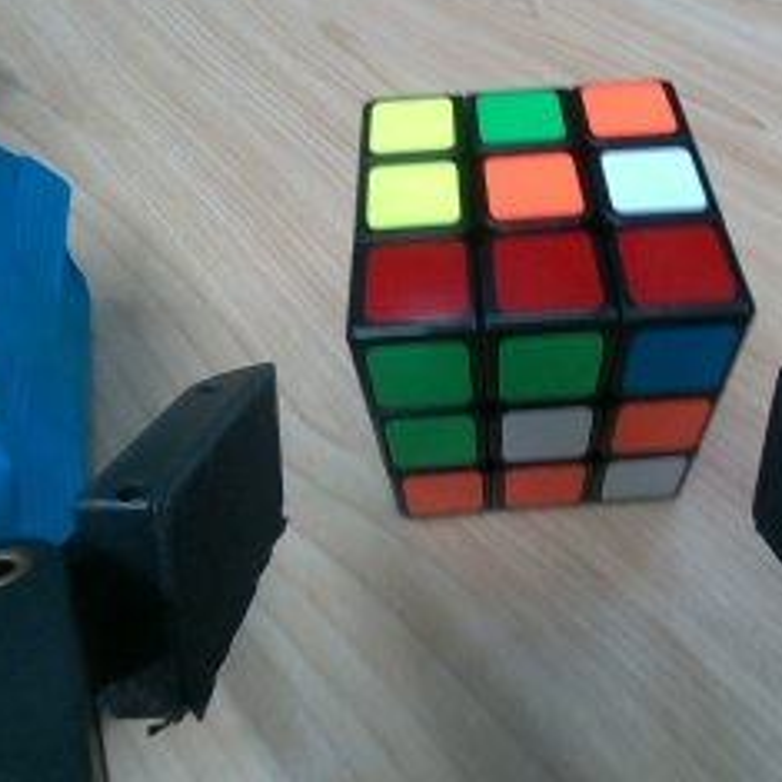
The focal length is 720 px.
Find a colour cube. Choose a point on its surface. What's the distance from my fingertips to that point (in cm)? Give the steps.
Where the fingertips would meet: at (504, 438), depth ≈ 11.2 cm
Colour cube: at (550, 307), depth ≈ 9.8 cm
Ahead = object depth - fingertip depth = 9.8 - 11.2 = -1.4 cm
Right of the fingertips ≈ 0.5 cm
Down from the fingertips ≈ -1.9 cm
Distance = sqrt(ahead^2 + right^2 + down^2) = sqrt((-1.4)^2 + 0.5^2 + (-1.9)^2) = 2.4 cm
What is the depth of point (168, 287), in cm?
18.3
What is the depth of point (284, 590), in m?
0.135
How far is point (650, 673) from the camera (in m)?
0.123
